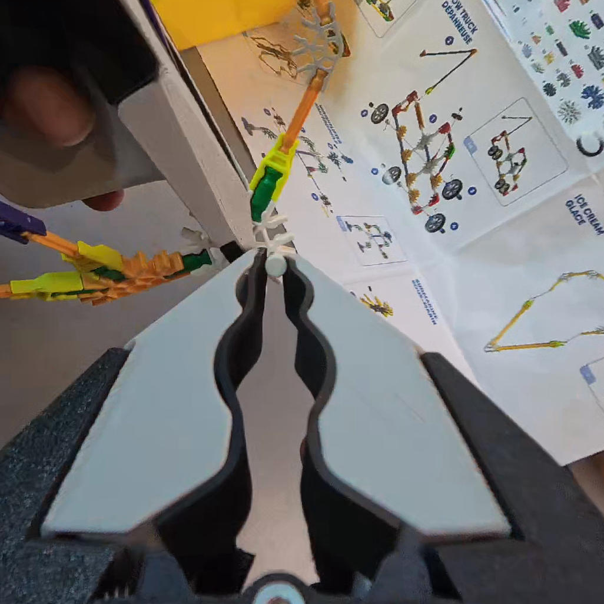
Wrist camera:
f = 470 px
**Question:** How far does the camera sit from the white rod near (276, 264)? A rough figure will do. Say it as you would aloud.
**Answer:** one hundred thirty-two millimetres

**Question:** which is nearer, the point at (166, 127) or the model near (104, 275)
**Answer:** the point at (166, 127)

**Question:** I want to know how far the point at (342, 397) is from the camera. A rough figure will do. Say it as you would aloud.
**Answer:** eighty-five millimetres

**Question:** the depth at the point at (20, 78)? A rough figure will do. Say it as you would aloud.
**Answer:** one hundred three millimetres

**Question:** camera to the point at (398, 162) distance pls
A rough figure will do. Say it as you would aloud.
**Answer:** four hundred twenty-nine millimetres

**Question:** Distance of the point at (216, 444) from camera < 120 millimetres? (Y/N)
**Answer:** Y

**Question:** Roughly how far is the point at (466, 435) from the model near (104, 275) in the actual scene? A rough figure will do. Say it as you would aloud.
**Answer:** one hundred eleven millimetres

